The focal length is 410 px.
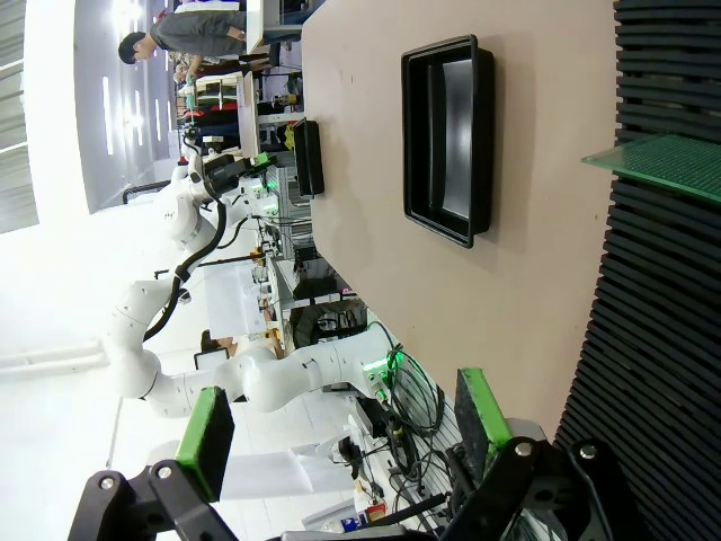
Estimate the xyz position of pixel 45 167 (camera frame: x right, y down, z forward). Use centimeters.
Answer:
(-311.1, -110.4, 305.5)

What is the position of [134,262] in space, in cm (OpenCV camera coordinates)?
(-231.7, -17.8, 373.0)

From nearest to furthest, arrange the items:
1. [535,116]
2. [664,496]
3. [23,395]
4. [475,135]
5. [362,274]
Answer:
1. [664,496]
2. [535,116]
3. [475,135]
4. [362,274]
5. [23,395]

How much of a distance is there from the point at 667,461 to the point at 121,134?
588.7 cm

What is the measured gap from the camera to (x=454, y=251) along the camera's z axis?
0.442 metres

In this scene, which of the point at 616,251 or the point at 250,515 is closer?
the point at 616,251

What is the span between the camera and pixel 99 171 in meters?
3.792

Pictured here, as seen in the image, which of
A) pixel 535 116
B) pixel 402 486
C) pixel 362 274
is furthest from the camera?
pixel 402 486

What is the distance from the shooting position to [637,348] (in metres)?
0.213

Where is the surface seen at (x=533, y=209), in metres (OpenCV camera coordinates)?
(0.141, -0.058, 0.311)

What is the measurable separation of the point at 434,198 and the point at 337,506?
258.4 centimetres

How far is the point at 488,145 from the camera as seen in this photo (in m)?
0.337

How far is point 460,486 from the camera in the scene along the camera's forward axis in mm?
726

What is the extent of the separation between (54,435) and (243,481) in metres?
3.248

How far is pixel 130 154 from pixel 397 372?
18.174 feet

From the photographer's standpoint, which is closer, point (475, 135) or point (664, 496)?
point (664, 496)

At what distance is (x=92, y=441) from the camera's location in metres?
2.913

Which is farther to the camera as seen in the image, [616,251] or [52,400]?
[52,400]

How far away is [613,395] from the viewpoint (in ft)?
0.761

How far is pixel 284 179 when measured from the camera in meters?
2.386

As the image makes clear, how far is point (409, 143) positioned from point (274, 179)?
219.7 cm

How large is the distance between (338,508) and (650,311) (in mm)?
2689

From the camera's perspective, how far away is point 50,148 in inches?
118.93
